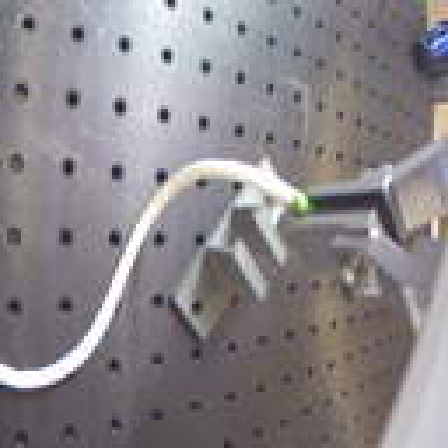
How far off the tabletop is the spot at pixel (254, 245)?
approximately 1.6 cm
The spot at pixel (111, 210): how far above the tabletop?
approximately 0.0 cm
